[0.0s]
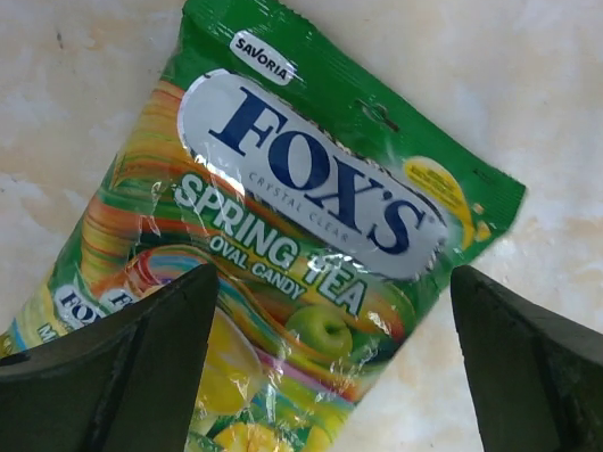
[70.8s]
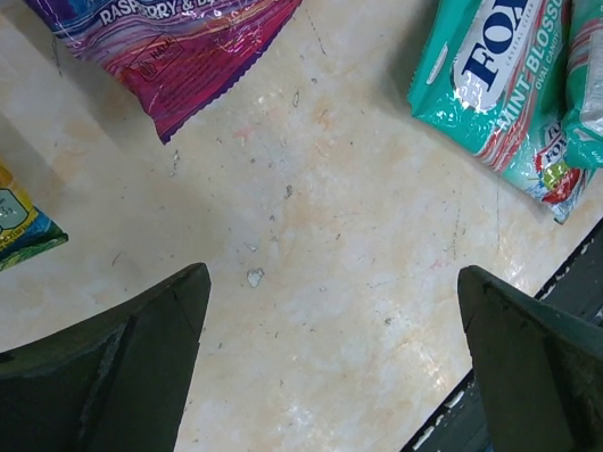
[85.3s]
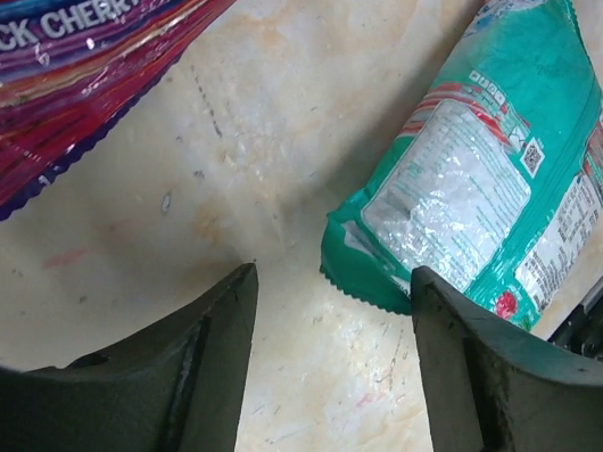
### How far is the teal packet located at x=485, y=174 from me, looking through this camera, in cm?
Approximately 15.7 centimetres.

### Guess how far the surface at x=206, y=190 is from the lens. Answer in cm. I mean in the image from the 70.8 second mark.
It's 19.5 centimetres away.

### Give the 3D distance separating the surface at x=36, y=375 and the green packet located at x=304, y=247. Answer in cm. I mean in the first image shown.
Just about 9.4 centimetres.

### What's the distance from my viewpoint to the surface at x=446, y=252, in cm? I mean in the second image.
The surface at x=446, y=252 sits about 26.7 centimetres away.

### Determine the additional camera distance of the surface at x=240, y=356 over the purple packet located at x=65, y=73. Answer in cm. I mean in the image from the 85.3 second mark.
The gap is 3.0 centimetres.

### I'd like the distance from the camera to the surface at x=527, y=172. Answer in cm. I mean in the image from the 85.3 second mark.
16.7 centimetres, roughly.

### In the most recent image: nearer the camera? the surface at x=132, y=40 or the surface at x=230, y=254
The closer one is the surface at x=132, y=40.

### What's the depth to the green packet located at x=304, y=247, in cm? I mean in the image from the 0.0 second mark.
About 14.9 centimetres.

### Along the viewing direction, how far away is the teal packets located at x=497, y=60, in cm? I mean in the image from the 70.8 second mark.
Close to 22.5 centimetres.

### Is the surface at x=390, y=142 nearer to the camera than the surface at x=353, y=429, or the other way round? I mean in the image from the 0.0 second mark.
Looks like the surface at x=390, y=142.

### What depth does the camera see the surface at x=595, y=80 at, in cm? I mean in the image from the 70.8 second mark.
Around 22.3 centimetres.

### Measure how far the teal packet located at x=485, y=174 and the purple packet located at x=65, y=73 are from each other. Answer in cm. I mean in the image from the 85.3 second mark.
Somewhere around 13.2 centimetres.

